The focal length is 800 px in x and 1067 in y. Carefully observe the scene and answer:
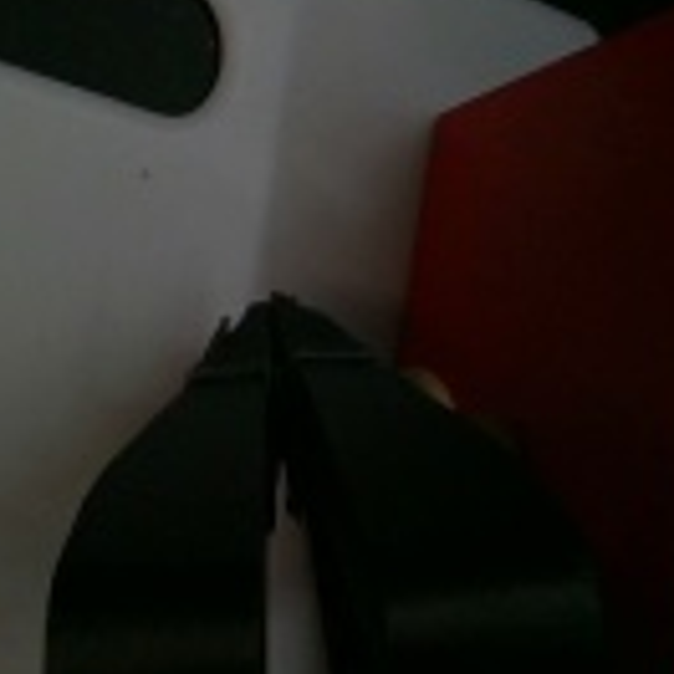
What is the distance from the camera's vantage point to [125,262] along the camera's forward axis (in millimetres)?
187

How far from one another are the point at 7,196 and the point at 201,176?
4.7 centimetres

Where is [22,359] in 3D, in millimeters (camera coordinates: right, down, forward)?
(-72, 4, 178)

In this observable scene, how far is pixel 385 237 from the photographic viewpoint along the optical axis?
216 mm

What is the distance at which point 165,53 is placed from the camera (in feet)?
0.643

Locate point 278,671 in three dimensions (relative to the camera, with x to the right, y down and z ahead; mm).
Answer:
(-15, 63, 206)

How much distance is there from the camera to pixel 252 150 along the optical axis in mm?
200

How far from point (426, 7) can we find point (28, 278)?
0.399ft

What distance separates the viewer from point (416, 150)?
221 millimetres

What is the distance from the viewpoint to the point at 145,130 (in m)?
0.191

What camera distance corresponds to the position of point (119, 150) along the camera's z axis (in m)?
0.188

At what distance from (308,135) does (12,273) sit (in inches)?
3.11

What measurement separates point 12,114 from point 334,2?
8.7cm

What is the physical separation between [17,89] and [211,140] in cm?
4.8

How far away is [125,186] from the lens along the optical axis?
0.188 m

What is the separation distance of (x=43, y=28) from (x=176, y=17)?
3.4cm

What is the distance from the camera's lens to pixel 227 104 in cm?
19.9

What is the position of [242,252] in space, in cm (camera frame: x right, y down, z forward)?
(-2.4, -1.6, 19.9)
